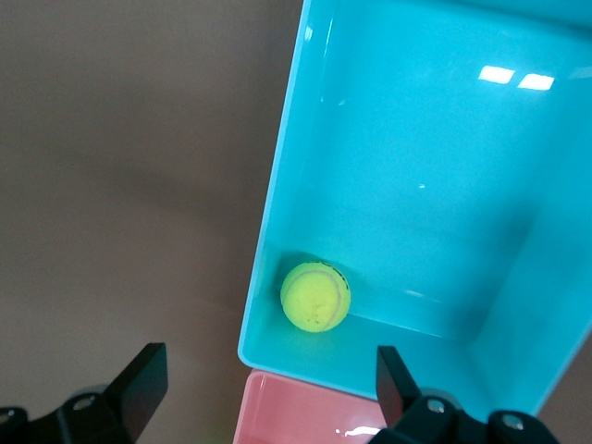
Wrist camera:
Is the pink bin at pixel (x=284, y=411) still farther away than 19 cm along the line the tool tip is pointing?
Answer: yes
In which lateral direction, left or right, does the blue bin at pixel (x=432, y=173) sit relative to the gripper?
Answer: right
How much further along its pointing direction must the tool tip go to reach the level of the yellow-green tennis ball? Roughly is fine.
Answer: 14 cm
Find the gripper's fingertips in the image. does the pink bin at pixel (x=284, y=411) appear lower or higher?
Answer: lower
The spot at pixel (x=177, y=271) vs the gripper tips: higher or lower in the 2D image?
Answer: higher
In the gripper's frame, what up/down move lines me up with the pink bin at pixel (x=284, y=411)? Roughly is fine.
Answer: down by 20 cm
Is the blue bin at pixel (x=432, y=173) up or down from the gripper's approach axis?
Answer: up
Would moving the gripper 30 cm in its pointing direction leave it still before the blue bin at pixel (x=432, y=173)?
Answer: no
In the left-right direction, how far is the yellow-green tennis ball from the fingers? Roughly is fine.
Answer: right by 3 cm
